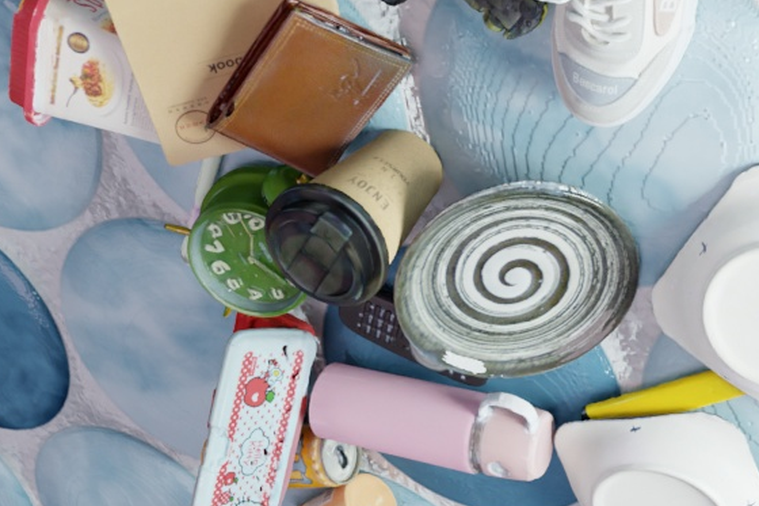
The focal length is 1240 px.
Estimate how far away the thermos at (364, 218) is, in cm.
87.1
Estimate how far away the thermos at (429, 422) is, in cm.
100.8
